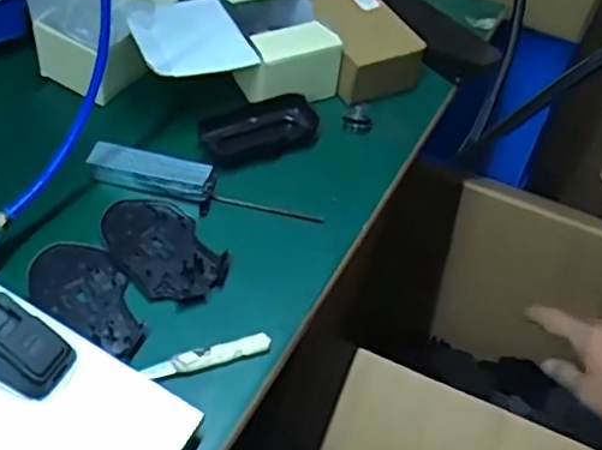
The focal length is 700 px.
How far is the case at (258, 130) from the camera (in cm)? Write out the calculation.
Edge pixels: (202, 146), (317, 114)
True span ≈ 11.0 cm
Span in the image = √((317 − 202)² + (146 − 114)²) = 119 px
Depth = focal length × true span / span in the image = 700 × 11.0 / 119 = 64.7 cm
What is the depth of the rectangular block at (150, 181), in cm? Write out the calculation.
Edge pixels: (91, 152), (213, 192)
True span ≈ 11.0 cm
Span in the image = √((213 − 91)² + (192 − 152)²) = 128 px
Depth = focal length × true span / span in the image = 700 × 11.0 / 128 = 60.2 cm
